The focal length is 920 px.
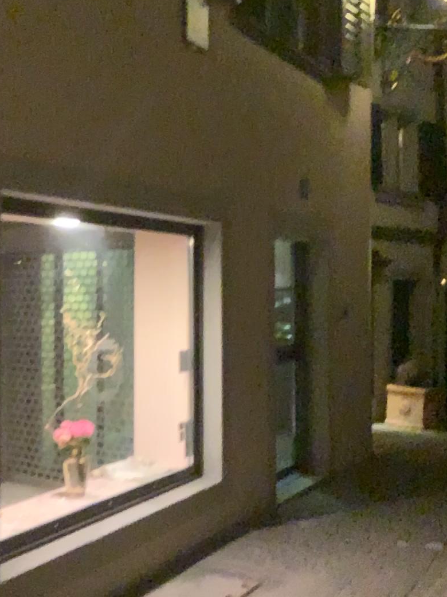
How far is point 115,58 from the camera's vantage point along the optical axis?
484 centimetres

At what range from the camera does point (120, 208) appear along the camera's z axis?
4893 mm

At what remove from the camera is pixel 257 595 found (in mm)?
5001

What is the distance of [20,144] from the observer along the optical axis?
4076mm
